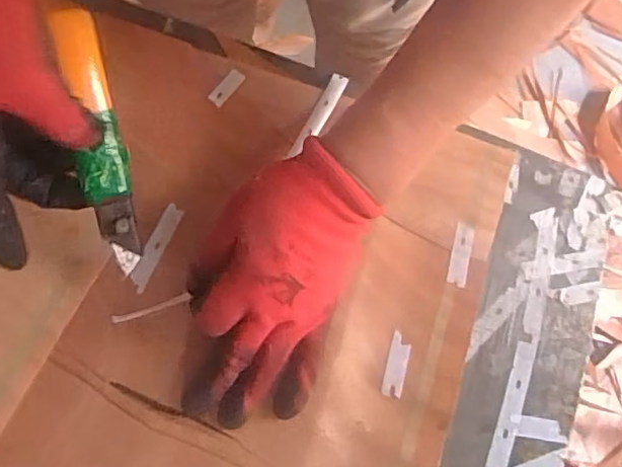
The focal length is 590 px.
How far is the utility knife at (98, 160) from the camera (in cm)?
36.4
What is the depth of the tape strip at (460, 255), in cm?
42.2
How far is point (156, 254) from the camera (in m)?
0.41
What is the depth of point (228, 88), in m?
0.47
